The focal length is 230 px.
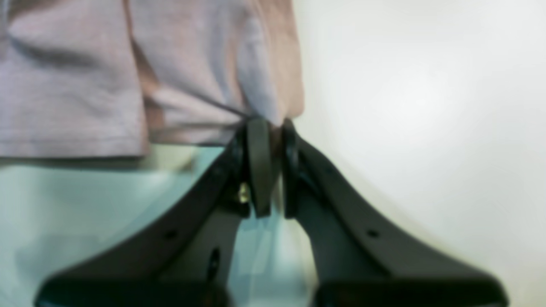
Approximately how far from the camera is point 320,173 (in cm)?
8.0

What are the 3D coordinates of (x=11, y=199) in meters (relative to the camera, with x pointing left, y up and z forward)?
(0.143, -0.025, 0.125)

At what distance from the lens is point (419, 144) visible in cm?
11.7

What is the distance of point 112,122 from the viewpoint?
4.43 inches

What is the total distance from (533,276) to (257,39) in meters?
0.189

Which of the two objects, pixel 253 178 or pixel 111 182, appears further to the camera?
pixel 111 182

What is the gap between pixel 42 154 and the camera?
11.4 cm

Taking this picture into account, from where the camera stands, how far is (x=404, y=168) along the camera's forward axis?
0.118 meters

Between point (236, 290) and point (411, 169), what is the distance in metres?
0.112

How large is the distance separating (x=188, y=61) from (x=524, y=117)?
0.547 ft

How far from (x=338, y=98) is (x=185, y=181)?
88 mm

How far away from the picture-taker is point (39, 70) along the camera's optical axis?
0.110m

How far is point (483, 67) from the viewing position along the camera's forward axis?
0.367ft

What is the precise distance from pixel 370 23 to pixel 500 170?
0.099m

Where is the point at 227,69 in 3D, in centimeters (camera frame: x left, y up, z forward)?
(2.2, 4.0, 11.0)

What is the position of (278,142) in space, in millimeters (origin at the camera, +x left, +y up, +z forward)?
(-2, 5, 107)

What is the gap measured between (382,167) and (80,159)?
153mm

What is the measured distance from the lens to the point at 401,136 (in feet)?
0.382

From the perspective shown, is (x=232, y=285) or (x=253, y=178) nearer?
(x=253, y=178)

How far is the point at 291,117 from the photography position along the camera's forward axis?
115 mm
